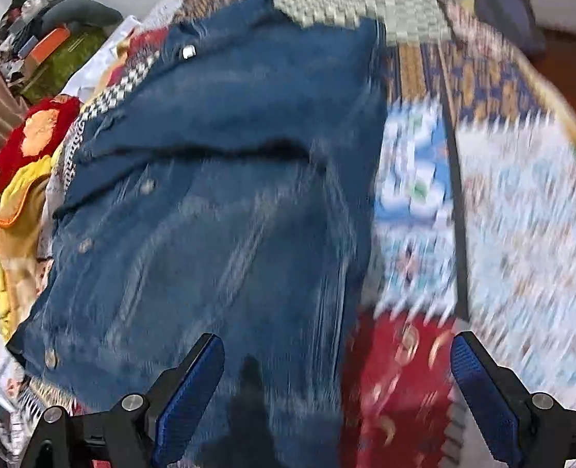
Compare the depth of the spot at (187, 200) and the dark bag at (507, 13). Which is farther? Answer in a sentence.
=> Of the pair the spot at (187, 200) and the dark bag at (507, 13), the one farther out is the dark bag at (507, 13).
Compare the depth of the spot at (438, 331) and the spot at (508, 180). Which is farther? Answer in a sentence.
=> Of the pair the spot at (438, 331) and the spot at (508, 180), the one farther out is the spot at (508, 180).
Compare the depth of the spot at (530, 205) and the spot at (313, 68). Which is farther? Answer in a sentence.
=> Of the pair the spot at (530, 205) and the spot at (313, 68), the one farther out is the spot at (313, 68).
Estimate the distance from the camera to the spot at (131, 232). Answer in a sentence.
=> Relative to the camera, the spot at (131, 232) sits at a depth of 10.5 inches.
